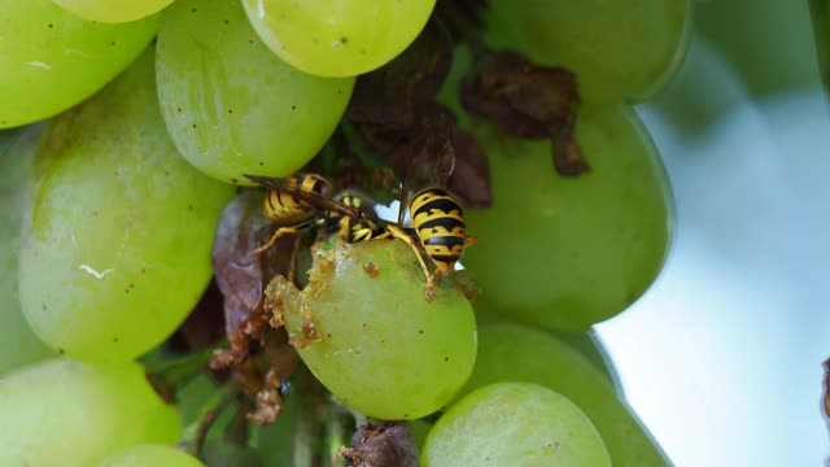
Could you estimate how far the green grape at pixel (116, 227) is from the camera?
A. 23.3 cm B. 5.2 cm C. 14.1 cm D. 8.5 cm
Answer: C
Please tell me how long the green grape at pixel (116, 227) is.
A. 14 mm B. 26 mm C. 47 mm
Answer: B
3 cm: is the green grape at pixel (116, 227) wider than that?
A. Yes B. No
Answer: B
